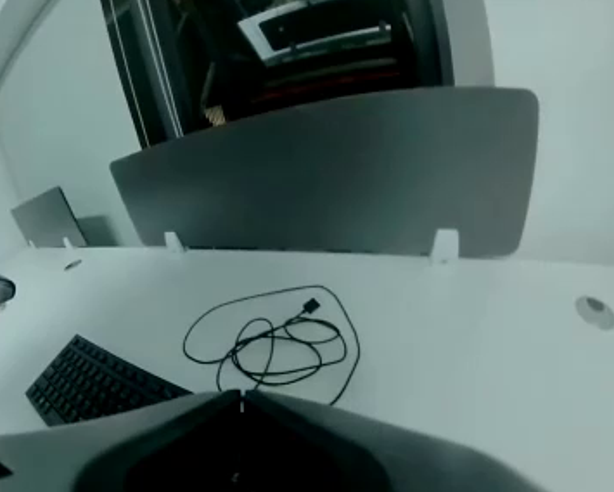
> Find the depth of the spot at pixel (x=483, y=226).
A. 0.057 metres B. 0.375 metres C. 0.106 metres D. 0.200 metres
B.
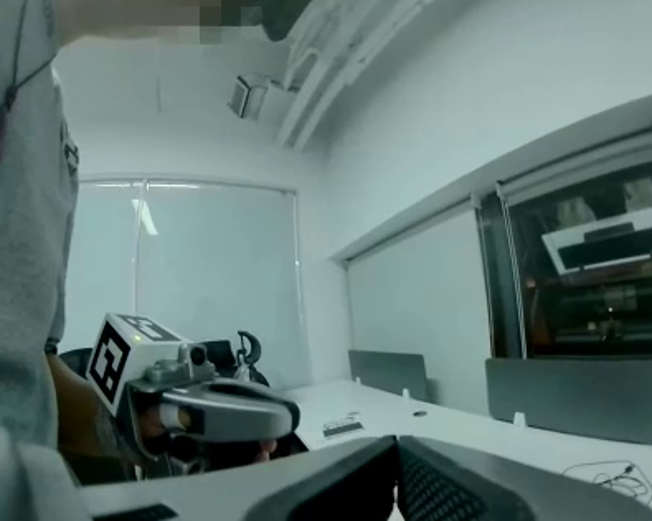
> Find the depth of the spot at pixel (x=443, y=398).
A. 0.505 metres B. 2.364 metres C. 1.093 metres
C.
